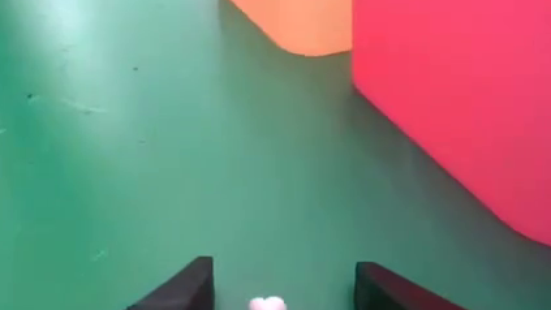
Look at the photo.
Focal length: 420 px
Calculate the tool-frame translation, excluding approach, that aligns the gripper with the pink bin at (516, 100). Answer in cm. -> Right: 5.5 centimeters / up: 4.4 centimeters.
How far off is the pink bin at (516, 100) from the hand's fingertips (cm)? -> 7.1 centimeters.
